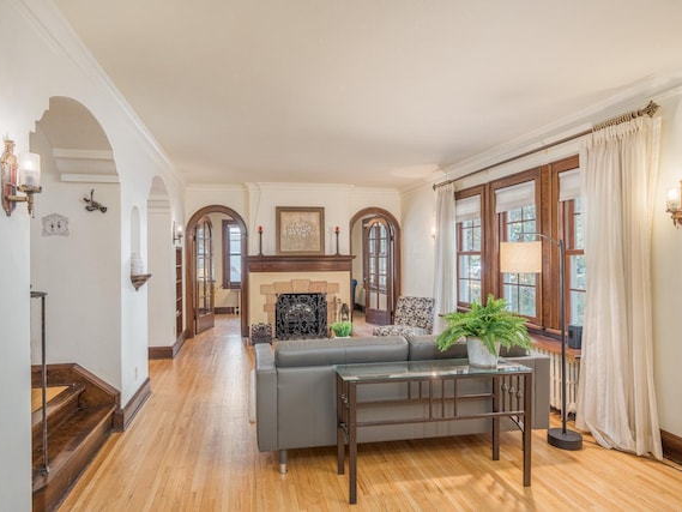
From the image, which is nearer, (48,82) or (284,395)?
(48,82)

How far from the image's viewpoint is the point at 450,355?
333cm

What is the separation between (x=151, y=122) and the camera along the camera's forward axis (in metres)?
4.00

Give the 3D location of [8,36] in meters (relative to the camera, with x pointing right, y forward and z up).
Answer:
(-1.52, 1.94, 1.00)

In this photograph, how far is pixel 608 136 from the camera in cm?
349

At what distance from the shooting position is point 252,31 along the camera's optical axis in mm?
2421

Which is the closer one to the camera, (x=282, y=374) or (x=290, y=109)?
(x=282, y=374)

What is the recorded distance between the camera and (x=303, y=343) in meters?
3.18

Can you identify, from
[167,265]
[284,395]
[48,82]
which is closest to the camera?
[48,82]

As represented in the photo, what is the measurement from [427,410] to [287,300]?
4.76 m

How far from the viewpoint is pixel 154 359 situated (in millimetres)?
6042

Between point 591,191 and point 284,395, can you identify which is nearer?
point 284,395

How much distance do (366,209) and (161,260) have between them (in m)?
3.79

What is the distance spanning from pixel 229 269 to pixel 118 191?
7.47 meters

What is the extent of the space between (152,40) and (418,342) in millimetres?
2665

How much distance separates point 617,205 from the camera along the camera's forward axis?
3389 millimetres

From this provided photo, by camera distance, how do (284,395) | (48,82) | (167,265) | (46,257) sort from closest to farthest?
(48,82)
(284,395)
(46,257)
(167,265)

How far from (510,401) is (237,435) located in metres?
2.14

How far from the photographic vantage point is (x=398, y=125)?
13.8 ft

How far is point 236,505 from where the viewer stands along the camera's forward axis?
256cm

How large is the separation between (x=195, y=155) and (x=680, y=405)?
5.23 m

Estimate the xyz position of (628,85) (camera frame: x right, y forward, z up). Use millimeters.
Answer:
(2133, 3294, 1264)

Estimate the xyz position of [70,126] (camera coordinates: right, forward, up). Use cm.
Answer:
(-195, 306, 93)
